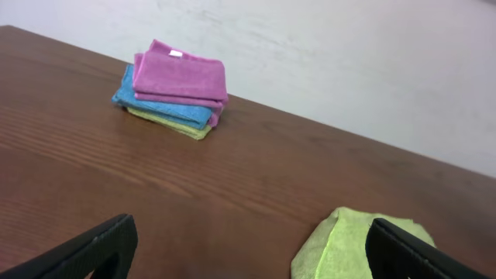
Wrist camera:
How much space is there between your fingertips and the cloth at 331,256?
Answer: 22.5 cm
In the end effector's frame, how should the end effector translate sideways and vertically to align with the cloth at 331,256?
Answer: right 9.1 cm and down 16.5 cm
